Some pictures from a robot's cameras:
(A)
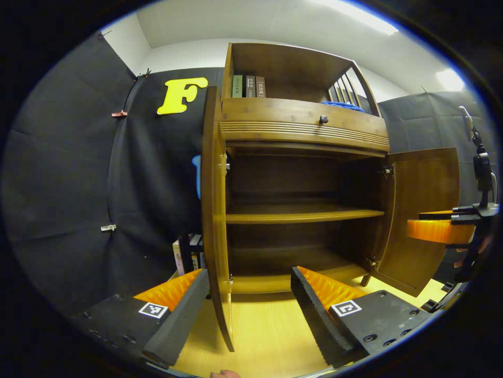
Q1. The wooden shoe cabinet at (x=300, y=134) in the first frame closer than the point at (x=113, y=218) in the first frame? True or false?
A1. true

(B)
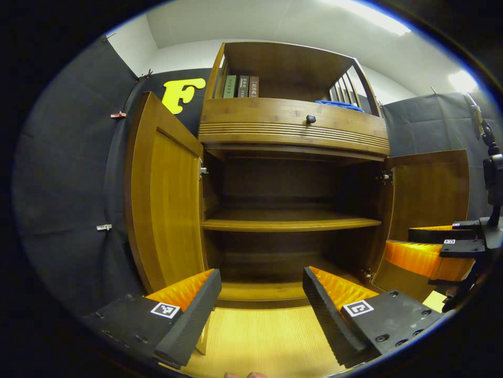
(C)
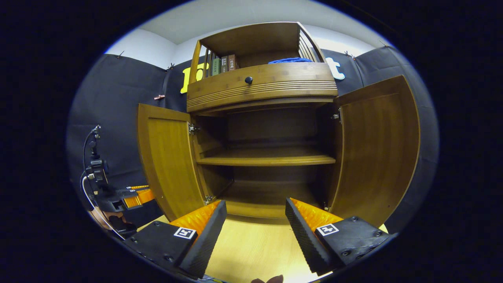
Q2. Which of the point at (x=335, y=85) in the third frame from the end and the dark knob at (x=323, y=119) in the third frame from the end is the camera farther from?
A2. the point at (x=335, y=85) in the third frame from the end

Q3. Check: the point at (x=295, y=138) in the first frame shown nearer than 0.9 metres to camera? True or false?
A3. true

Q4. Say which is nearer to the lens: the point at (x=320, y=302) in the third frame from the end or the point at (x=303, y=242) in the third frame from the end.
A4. the point at (x=320, y=302) in the third frame from the end

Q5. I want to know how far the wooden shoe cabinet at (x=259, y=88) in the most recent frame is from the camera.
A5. approx. 0.373 metres

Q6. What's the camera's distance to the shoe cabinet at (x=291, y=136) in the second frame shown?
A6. approx. 0.395 metres

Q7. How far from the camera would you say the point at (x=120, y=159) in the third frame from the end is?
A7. approx. 0.697 metres

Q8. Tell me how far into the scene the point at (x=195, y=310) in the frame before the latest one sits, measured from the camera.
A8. approx. 0.073 metres

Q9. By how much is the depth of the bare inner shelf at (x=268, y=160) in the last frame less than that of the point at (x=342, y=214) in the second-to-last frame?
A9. 0.104 metres

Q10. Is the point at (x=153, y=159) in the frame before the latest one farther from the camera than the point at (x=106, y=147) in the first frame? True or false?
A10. false

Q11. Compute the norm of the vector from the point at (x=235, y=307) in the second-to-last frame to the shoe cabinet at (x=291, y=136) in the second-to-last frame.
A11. approx. 0.665 metres

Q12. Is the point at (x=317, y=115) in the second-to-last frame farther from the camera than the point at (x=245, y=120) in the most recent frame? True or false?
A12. false

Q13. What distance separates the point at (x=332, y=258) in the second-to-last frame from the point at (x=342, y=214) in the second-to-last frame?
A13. approx. 0.341 metres

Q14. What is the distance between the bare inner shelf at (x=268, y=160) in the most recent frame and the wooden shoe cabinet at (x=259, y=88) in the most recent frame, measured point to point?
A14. approx. 0.284 metres

